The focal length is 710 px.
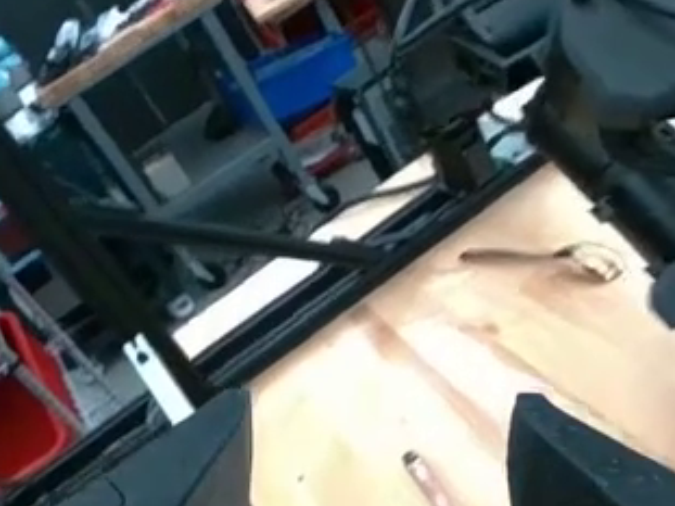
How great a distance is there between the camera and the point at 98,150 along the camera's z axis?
2.633 metres

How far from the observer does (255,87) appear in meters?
2.741

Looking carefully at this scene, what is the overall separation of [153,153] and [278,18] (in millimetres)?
924

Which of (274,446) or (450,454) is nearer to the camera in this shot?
(450,454)

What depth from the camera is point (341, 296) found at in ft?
2.258

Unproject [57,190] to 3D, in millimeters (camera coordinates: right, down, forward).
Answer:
(-224, -50, 556)

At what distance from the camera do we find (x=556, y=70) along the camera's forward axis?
0.335 meters

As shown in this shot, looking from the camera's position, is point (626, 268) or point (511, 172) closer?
point (626, 268)

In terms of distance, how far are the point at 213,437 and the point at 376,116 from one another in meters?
2.271

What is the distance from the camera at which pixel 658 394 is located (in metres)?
0.448

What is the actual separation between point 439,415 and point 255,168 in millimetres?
2524

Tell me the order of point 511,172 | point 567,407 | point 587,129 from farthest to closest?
1. point 511,172
2. point 567,407
3. point 587,129

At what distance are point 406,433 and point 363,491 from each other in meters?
0.056

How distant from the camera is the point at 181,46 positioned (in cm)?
339.9

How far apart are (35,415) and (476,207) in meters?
1.217

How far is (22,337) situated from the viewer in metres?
1.680

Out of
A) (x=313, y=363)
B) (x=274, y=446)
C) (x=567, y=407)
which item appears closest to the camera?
(x=567, y=407)

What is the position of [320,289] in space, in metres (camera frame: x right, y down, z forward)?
(-0.018, 0.038, 0.717)

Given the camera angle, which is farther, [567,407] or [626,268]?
[626,268]

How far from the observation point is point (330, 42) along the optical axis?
2.895 metres

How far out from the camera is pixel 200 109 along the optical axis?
3.470 metres

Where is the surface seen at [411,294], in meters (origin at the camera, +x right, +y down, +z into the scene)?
(0.068, 0.039, 0.663)

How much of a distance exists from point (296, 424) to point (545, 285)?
0.237m
